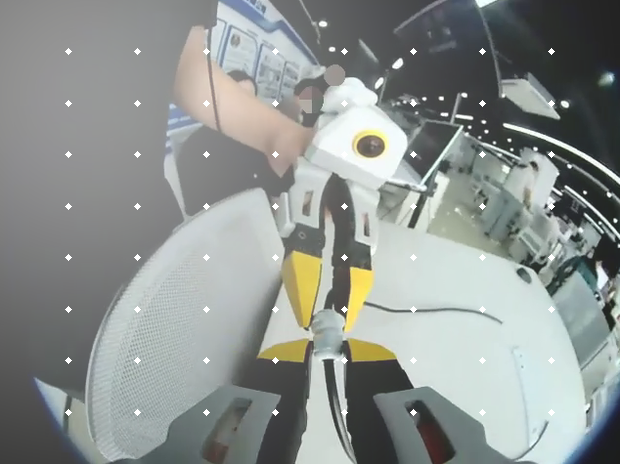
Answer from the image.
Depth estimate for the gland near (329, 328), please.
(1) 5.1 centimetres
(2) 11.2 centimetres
2
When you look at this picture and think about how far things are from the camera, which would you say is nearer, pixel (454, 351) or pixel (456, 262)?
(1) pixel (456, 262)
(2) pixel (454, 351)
2
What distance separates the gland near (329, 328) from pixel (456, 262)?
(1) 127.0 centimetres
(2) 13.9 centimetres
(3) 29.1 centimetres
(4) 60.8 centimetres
4
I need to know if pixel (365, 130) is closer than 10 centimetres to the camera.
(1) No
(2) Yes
1
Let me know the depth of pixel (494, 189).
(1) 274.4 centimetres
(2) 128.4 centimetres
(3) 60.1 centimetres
1
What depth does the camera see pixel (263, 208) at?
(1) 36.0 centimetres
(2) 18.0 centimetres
1
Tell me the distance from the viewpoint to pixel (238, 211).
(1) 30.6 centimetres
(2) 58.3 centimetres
1
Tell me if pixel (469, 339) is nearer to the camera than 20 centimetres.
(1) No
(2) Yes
1
